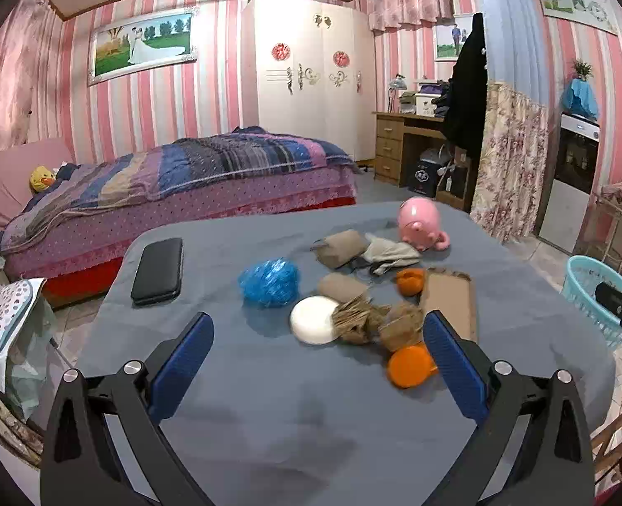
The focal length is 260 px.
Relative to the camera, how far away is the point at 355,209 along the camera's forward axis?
0.539 meters

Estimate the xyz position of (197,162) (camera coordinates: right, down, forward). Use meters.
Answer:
(-0.540, -0.419, 1.072)

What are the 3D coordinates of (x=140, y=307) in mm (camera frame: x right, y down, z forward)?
(-241, 79, 299)

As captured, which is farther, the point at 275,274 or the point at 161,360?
the point at 275,274

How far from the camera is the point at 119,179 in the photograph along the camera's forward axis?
970 millimetres

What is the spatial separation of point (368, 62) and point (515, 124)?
2.442 m

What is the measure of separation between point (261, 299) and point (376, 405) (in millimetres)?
172

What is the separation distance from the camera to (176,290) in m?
0.319

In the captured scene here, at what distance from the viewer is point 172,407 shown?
66mm

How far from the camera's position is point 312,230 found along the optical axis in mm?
450

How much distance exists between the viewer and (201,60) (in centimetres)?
212.9

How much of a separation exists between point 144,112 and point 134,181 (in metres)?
1.978

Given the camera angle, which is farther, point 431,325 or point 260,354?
point 260,354

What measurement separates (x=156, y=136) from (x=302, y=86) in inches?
68.50

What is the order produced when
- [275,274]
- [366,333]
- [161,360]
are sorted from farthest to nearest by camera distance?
[275,274], [366,333], [161,360]

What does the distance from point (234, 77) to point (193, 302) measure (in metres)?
3.102

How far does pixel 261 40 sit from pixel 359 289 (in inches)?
108.16

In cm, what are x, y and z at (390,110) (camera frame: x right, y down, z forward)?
(92.1, -165.0, 255.2)

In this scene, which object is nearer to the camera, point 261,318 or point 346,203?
point 261,318

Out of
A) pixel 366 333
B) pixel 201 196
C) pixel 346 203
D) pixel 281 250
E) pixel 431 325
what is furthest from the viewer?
pixel 346 203

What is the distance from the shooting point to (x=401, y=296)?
1.038 ft

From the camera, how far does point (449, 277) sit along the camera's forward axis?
0.336 m

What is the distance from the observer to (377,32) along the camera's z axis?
2.302m
